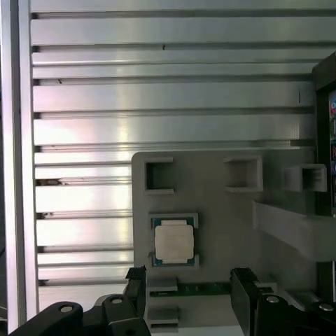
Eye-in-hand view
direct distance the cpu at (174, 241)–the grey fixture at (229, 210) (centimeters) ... 7.4
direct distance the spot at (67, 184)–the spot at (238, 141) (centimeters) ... 20.9
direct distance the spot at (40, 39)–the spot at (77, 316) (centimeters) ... 33.2
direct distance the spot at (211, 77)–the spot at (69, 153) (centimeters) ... 19.3
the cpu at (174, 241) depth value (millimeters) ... 306
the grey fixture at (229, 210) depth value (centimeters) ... 32.2
